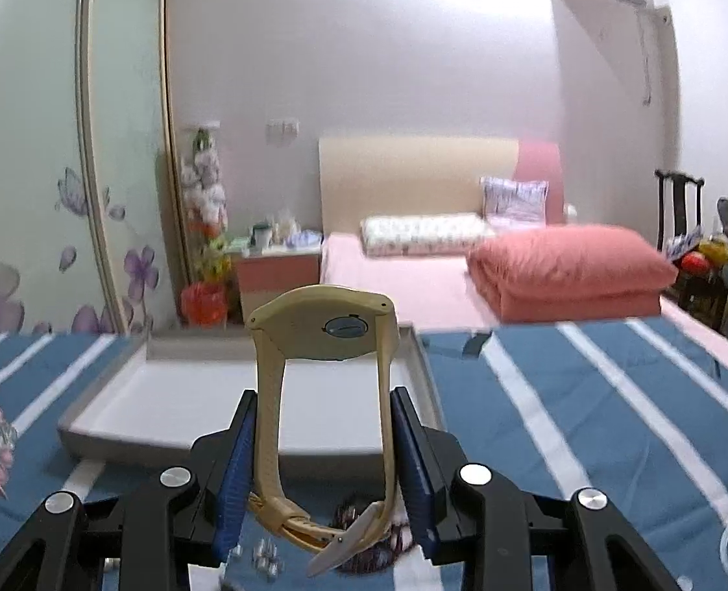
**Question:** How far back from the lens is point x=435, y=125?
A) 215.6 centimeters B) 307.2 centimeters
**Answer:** A)

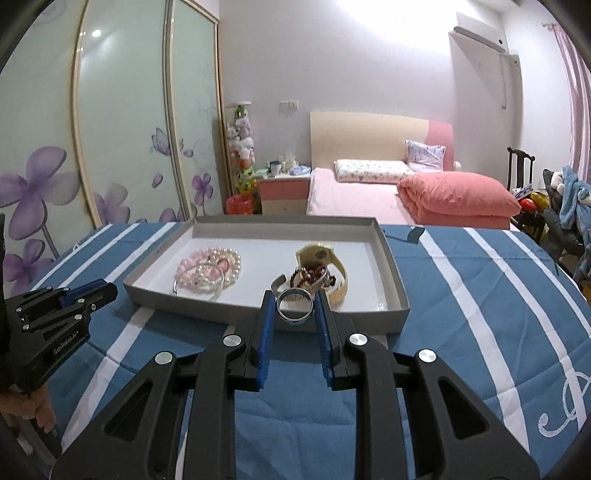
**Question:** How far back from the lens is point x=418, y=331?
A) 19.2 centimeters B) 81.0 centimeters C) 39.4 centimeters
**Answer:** A)

